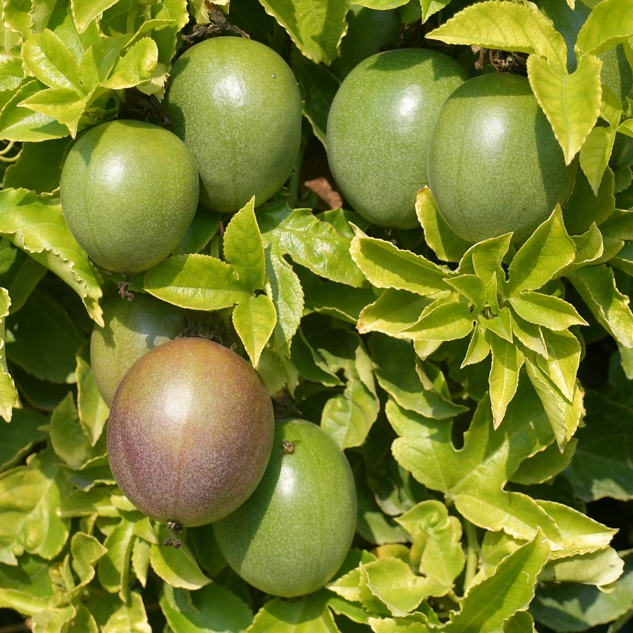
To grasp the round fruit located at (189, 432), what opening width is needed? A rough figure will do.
roughly 5 cm
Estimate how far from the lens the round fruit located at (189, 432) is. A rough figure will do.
roughly 37 cm
